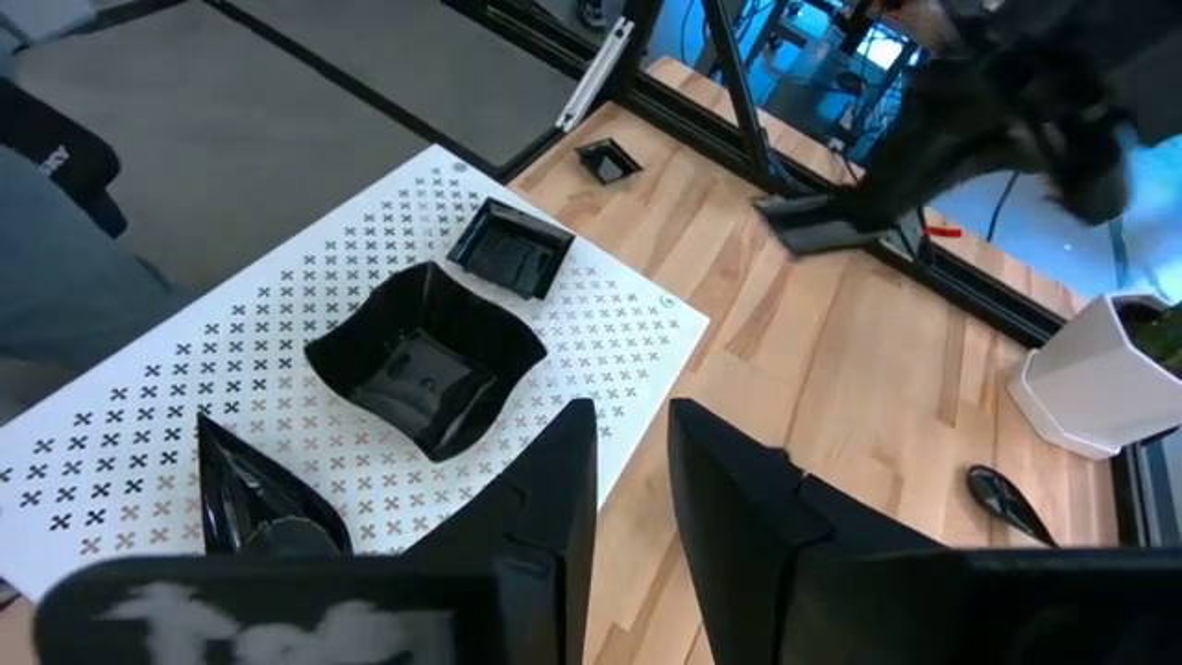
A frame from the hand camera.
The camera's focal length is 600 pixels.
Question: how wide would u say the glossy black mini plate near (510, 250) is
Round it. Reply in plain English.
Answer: The real-world width of the glossy black mini plate near (510, 250) is close to 6cm.

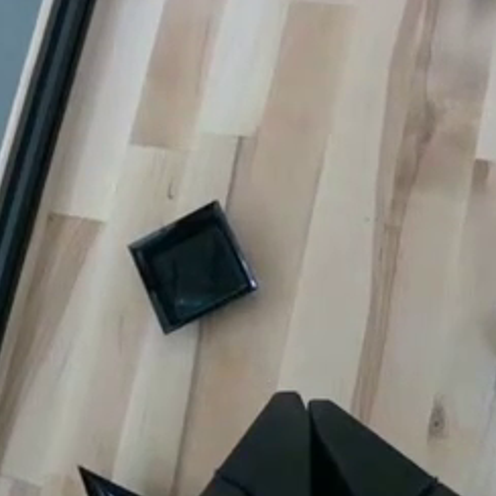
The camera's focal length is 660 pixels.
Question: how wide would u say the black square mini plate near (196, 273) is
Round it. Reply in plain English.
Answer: The real-world width of the black square mini plate near (196, 273) is close to 6cm.

